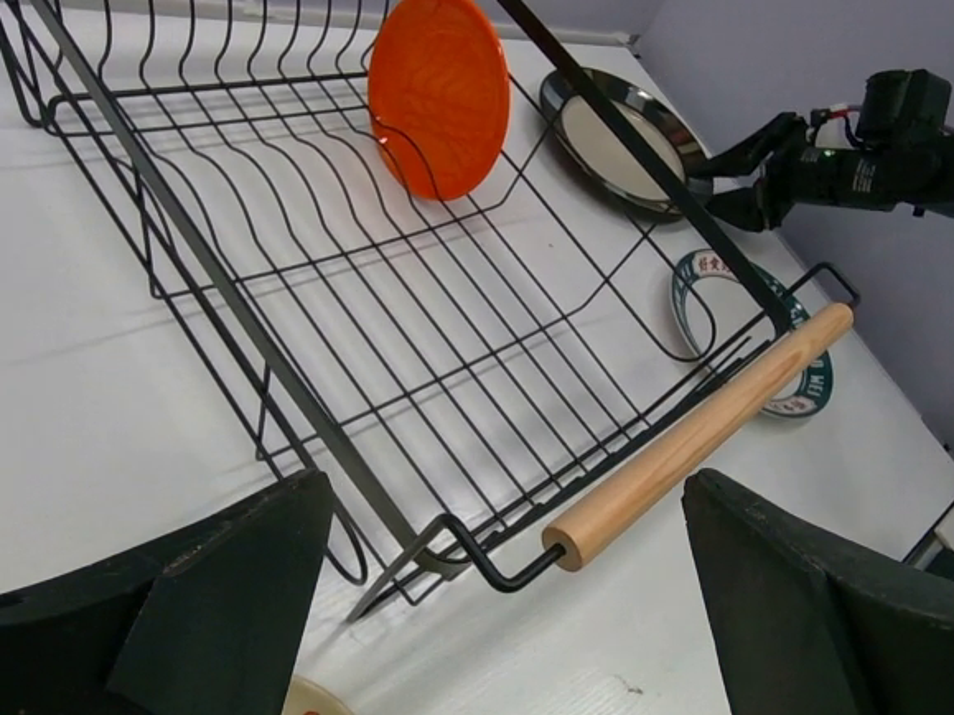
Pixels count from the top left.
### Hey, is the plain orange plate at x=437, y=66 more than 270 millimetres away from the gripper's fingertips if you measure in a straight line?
yes

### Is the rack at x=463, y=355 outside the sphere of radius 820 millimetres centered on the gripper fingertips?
no

